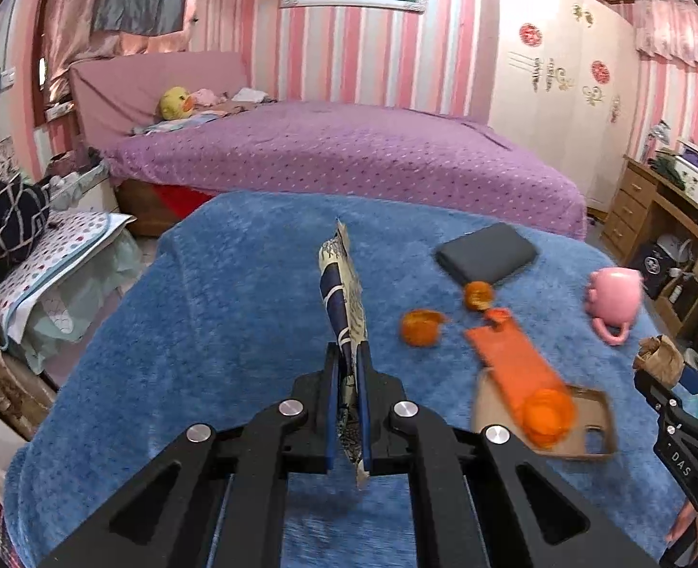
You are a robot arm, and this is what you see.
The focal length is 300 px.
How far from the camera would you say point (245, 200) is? About 41.9 cm.
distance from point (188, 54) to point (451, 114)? About 235.0 cm.
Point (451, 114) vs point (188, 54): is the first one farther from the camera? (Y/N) Y.
